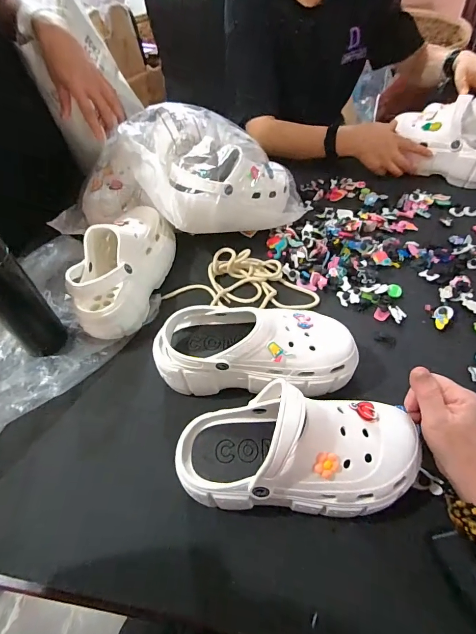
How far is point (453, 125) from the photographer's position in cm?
71.9

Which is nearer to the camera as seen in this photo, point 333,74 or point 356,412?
point 356,412

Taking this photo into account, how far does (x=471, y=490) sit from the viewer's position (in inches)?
12.32

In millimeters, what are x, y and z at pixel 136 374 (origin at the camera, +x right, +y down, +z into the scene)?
(-141, 81, 489)

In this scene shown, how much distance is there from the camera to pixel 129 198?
67.7 cm

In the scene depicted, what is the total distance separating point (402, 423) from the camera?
1.154ft

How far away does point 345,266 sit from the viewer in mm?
601

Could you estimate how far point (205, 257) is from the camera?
25.94 inches

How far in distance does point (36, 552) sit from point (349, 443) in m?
0.34

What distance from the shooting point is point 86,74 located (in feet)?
1.96

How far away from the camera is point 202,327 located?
0.49 metres

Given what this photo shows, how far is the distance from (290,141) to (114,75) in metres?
0.42

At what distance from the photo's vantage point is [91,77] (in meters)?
0.61

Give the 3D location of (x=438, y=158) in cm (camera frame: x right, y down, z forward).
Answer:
(42.5, -33.2, 75.8)

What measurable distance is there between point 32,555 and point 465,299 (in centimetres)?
66.3

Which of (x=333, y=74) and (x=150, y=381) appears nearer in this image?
(x=150, y=381)

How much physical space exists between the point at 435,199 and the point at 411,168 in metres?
0.11

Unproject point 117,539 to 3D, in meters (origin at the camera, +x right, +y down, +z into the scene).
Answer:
(-0.133, 0.247, 0.377)

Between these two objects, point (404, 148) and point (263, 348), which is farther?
point (404, 148)

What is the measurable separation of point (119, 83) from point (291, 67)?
46.0 cm

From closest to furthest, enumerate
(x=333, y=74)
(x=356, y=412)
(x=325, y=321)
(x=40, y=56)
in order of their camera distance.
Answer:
(x=356, y=412)
(x=325, y=321)
(x=40, y=56)
(x=333, y=74)

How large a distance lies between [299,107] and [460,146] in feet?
1.66

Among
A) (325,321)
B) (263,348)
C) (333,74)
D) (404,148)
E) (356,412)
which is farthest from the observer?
(333,74)
